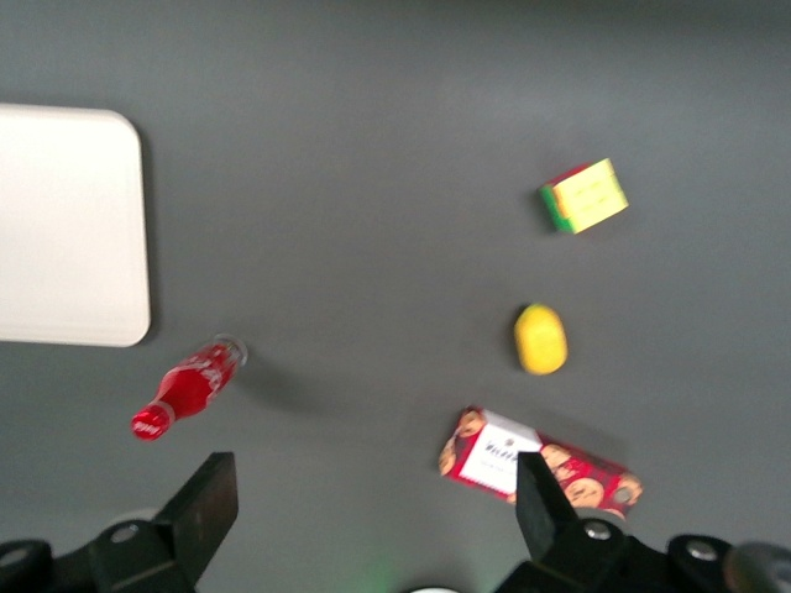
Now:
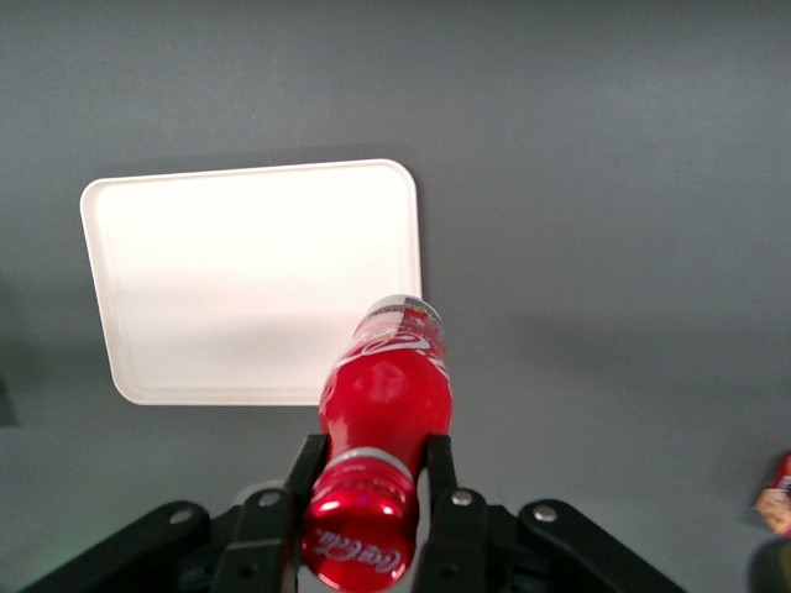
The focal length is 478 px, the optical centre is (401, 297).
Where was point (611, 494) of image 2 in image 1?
[321, 441]
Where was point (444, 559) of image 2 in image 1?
on the gripper
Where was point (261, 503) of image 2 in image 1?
on the gripper
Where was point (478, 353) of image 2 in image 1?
[202, 304]
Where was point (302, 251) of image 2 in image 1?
[34, 192]
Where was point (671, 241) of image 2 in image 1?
[370, 217]
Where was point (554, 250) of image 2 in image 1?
[269, 215]
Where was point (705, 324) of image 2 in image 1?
[398, 293]
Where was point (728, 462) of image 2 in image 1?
[419, 416]
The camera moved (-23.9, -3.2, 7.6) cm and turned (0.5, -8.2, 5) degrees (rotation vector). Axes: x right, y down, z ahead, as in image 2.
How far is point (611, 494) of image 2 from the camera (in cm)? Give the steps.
Match in image 1: (321, 441)
Lens distortion: small
With the camera's turn undone = (321, 441) rotated by (-0.5, 8.2, -5) degrees = (403, 447)
Parallax in x = 403 − 611 = -208 px
Pixels from centre = 403 − 401 = 2 px
Depth = (focal length × move right − pixels from centre × move ahead) / parallax = (478 × (-23.9) − 2 × 7.6) / (-208) = (-11424.2 − 15.2) / (-208) = -11439.4 / (-208) = 55.0 cm
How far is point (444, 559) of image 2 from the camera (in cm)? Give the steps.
Match in image 1: it moves with the camera, so can't triangulate
Estimated depth ≈ 8.3 cm
